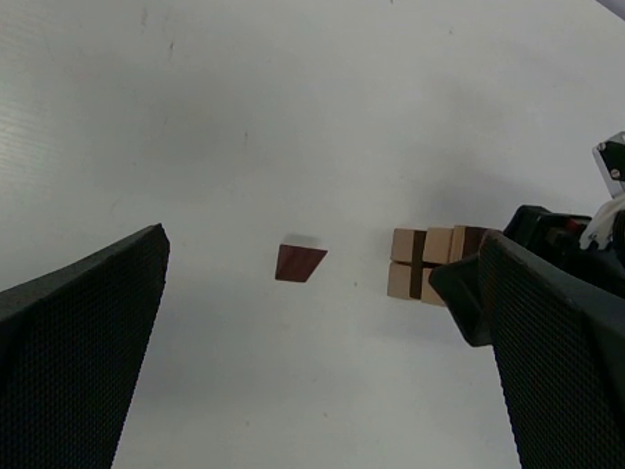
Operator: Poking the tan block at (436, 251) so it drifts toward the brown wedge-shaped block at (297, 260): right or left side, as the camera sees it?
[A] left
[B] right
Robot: B
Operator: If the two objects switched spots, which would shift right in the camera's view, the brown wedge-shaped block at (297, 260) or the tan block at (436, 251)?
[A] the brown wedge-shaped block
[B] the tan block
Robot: A
